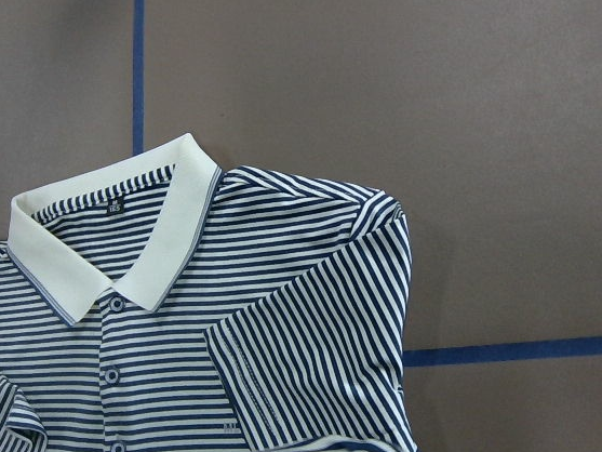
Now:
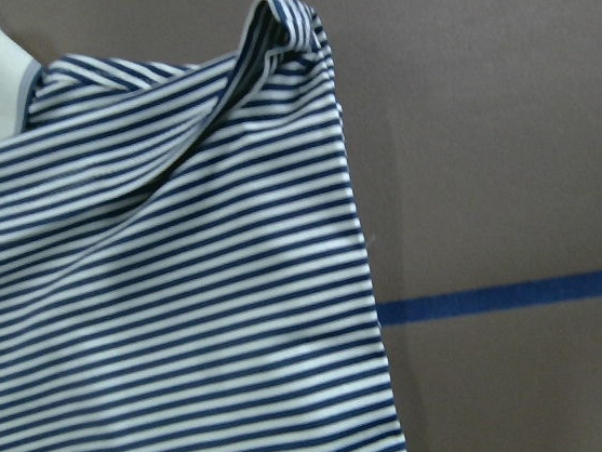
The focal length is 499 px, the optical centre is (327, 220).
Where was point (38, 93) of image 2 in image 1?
[221, 189]
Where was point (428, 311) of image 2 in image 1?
[455, 358]
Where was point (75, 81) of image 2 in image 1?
[246, 183]
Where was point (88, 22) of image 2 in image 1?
[255, 147]
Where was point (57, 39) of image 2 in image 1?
[234, 155]
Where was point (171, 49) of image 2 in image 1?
[306, 170]
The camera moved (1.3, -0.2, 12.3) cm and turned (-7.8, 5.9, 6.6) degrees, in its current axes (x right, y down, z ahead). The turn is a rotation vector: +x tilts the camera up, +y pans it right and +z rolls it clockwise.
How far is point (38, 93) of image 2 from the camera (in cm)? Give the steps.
Match in image 1: (221, 189)
Lens distortion: small
Corrected for the turn = (221, 189) rotated by (7.8, -5.9, -6.6) degrees = (157, 134)
Parallax in x = 157 - 38 = 119 px
Pixels from centre = 157 - 327 = -170 px
Depth = (focal length · move right - pixels from centre · move ahead) / parallax = (499 · 1.3 - (-170) · 12.3) / 119 = (648.7 - (-2091)) / 119 = 2739.7 / 119 = 23.0 cm
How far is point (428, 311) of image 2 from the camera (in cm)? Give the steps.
Match in image 1: (455, 358)
Lens distortion: small
Corrected for the turn = (455, 358) rotated by (7.8, -5.9, -6.6) degrees = (409, 273)
Parallax in y = 273 - 311 = -38 px
Pixels from centre = 273 - 220 = 53 px
Depth = (focal length · move down - pixels from centre · move ahead) / parallax = (499 · (-0.2) - 53 · 12.3) / (-38) = (-99.8 - 651.9) / (-38) = -751.7 / (-38) = 19.8 cm
